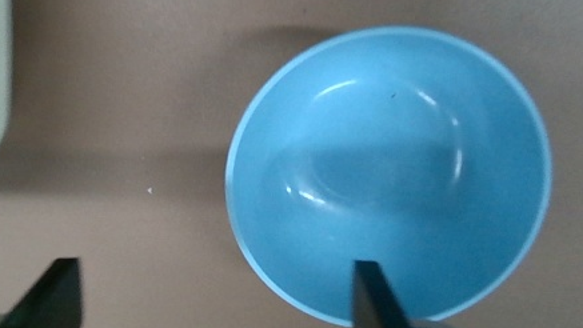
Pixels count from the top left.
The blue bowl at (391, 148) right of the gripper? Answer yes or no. Yes
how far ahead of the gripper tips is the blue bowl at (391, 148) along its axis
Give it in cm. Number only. 9.4
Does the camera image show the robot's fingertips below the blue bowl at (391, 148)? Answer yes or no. Yes
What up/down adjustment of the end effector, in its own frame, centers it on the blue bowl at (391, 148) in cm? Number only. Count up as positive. 3.0
